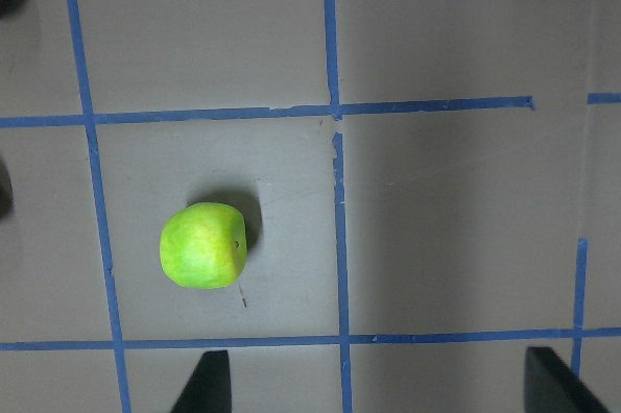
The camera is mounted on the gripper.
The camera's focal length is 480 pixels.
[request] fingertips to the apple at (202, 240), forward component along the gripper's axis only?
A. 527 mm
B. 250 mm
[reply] B
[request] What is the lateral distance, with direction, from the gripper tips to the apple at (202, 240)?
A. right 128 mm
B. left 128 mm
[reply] B
